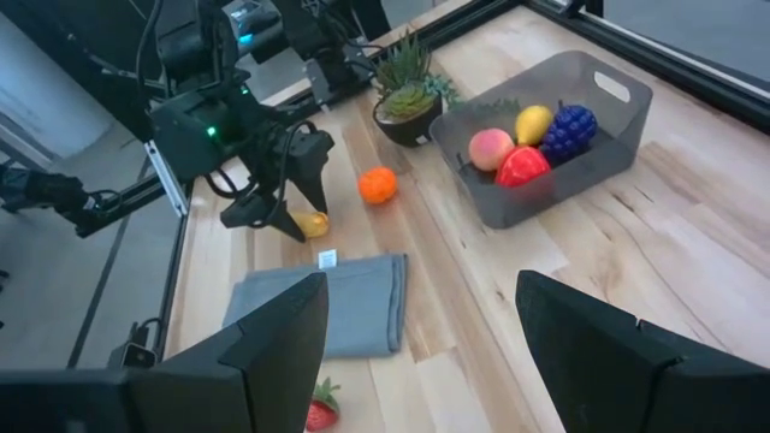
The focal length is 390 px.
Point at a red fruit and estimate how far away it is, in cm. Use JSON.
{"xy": [525, 164], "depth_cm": 40.3}
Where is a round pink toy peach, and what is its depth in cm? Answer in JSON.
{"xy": [490, 146], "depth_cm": 45.4}
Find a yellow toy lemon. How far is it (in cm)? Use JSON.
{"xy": [535, 118], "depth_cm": 45.5}
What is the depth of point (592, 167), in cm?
39.2
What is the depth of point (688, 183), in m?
0.378
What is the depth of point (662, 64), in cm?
47.2
